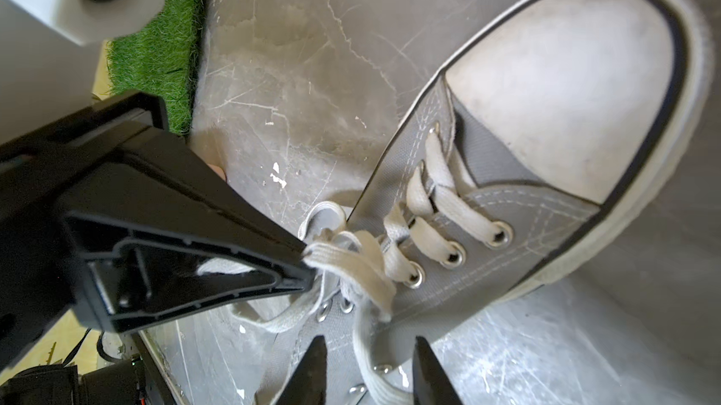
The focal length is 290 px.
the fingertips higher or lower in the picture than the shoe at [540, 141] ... lower
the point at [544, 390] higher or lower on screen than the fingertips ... lower
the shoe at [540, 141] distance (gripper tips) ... 8.4 centimetres
